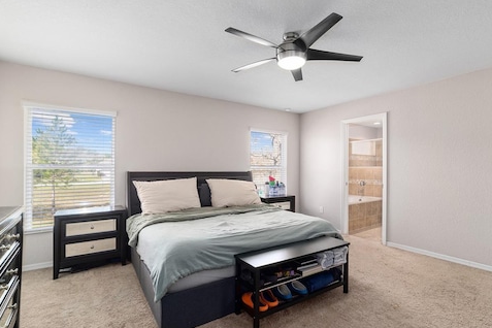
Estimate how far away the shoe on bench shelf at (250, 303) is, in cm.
215.6
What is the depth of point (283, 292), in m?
2.262
